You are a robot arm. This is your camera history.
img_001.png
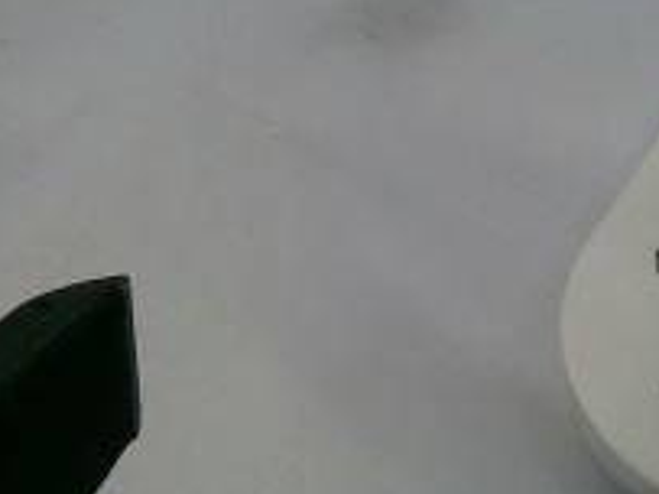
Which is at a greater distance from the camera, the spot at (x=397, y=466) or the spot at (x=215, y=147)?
the spot at (x=215, y=147)

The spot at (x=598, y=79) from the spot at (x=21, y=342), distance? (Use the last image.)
around 23.3 centimeters

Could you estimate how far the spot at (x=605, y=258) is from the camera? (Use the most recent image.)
around 18.5 centimeters

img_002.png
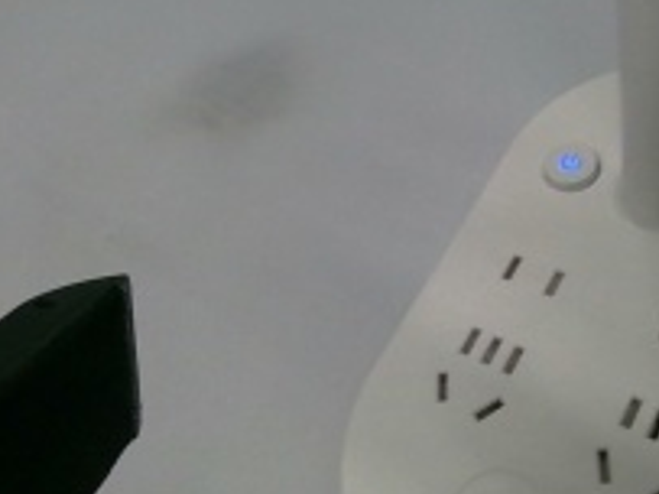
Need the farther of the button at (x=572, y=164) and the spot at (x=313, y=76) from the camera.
the spot at (x=313, y=76)

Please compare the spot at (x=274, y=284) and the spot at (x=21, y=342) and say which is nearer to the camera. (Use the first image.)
the spot at (x=21, y=342)

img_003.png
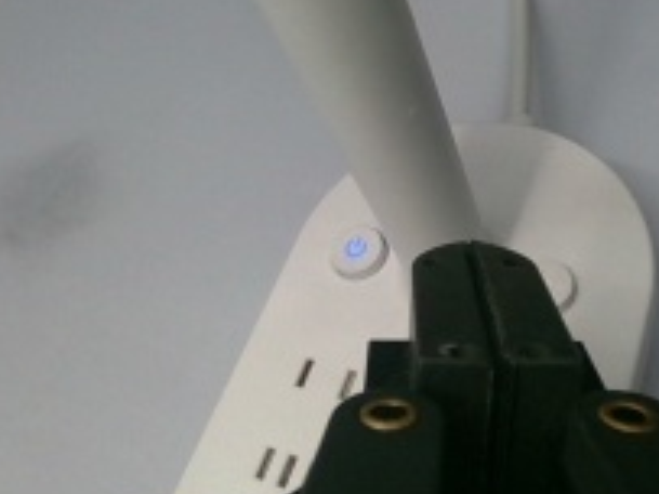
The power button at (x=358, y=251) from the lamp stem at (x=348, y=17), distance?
around 9.2 centimeters

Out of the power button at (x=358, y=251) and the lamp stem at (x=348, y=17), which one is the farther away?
the power button

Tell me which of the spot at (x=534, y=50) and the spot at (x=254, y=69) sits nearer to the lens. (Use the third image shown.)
the spot at (x=534, y=50)

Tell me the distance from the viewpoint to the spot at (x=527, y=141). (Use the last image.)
around 19.6 centimeters

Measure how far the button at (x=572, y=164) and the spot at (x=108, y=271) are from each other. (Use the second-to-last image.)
around 18.3 centimeters

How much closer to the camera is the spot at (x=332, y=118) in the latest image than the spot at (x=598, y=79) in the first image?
13.0 centimeters

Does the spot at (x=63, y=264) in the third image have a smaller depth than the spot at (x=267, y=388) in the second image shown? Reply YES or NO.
NO

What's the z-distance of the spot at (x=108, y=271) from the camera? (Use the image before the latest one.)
around 28.7 centimeters

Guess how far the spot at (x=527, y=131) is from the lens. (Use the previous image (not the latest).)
around 21.0 centimeters

